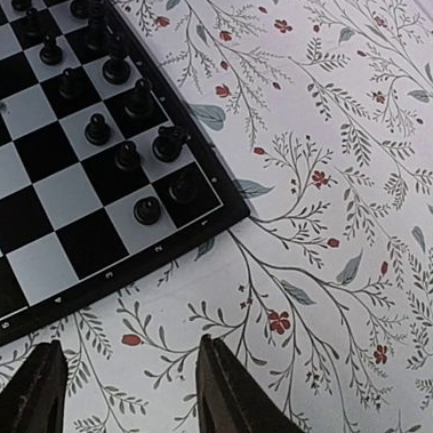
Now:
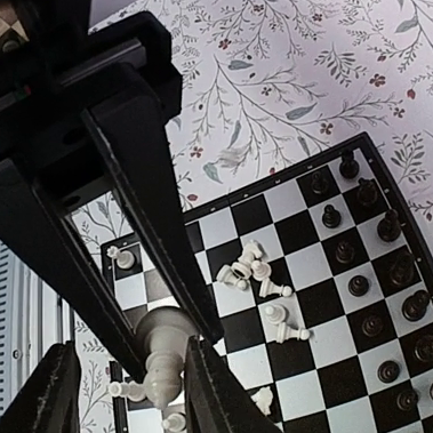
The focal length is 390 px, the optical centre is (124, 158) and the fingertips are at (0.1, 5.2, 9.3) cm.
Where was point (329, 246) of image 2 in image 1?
[18, 25]
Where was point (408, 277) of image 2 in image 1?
[104, 43]
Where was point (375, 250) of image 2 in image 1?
[68, 26]
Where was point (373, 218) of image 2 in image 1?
[65, 1]
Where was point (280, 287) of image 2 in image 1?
out of view
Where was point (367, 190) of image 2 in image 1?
out of view
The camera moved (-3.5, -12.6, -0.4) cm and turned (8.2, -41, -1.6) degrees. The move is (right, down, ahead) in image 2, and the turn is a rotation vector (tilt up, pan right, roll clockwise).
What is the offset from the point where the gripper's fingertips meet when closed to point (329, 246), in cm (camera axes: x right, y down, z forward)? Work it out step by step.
Match in image 1: (18, 25)
Lens distortion: too large to triangulate
Estimated depth ≈ 26.9 cm
Right of the camera ≈ 16.0 cm
Down from the camera ≈ 6.8 cm
From the fingertips = (right, down, depth) − fingertips = (16.0, 6.8, 26.9) − (0.1, 5.2, 9.3) = (15.9, 1.6, 17.6) cm
Between the fingers? no
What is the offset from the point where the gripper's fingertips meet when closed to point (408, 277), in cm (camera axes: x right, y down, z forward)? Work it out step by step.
Match in image 1: (104, 43)
Lens distortion: too large to triangulate
Estimated depth ≈ 21.9 cm
Right of the camera ≈ 20.4 cm
Down from the camera ≈ 8.5 cm
From the fingertips = (right, down, depth) − fingertips = (20.4, 8.5, 21.9) − (0.1, 5.2, 9.3) = (20.3, 3.3, 12.6) cm
Between the fingers? no
